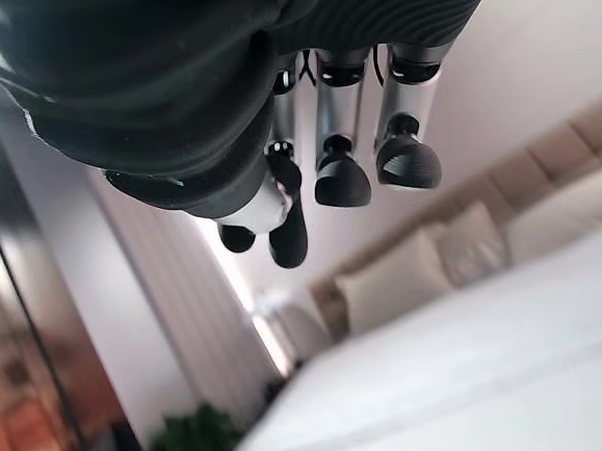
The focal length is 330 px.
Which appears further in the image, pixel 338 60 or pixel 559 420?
pixel 559 420

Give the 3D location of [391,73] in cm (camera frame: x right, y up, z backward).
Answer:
(3.3, 5.6, -12.6)

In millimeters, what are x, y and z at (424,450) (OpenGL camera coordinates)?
(210, -382, -555)

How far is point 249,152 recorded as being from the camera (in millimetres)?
77

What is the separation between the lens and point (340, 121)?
140 millimetres

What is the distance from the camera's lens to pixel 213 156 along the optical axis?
6.6 cm

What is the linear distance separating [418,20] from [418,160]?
0.06 m

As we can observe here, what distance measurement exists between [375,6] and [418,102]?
5.7 centimetres

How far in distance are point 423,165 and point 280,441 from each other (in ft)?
3.32

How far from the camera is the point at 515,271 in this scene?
3.636ft

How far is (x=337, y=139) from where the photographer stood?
0.476 feet

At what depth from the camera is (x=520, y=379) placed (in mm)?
586

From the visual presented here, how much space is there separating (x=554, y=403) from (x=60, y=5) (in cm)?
67.1

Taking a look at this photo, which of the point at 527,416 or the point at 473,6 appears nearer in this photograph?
the point at 473,6

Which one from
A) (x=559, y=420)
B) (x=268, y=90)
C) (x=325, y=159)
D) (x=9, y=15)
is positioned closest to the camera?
(x=9, y=15)

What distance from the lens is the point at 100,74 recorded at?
4.7 centimetres

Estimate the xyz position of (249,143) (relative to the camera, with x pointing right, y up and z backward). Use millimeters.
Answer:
(-12, 19, -77)

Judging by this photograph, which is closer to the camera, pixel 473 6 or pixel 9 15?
pixel 9 15

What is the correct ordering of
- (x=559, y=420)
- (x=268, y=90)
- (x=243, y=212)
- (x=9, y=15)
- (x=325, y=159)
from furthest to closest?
1. (x=559, y=420)
2. (x=325, y=159)
3. (x=243, y=212)
4. (x=268, y=90)
5. (x=9, y=15)

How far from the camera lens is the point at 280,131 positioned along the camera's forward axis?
0.14 metres

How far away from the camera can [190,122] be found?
0.06m

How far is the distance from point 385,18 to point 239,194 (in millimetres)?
57

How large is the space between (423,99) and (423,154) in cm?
2.1
